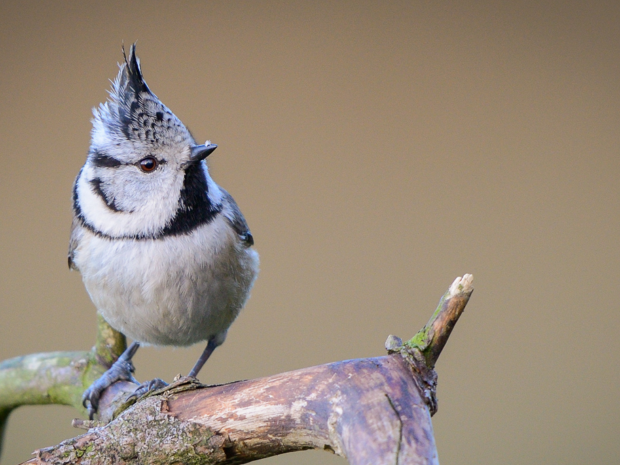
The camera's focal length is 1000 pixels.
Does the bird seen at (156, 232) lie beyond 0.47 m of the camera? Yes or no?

no

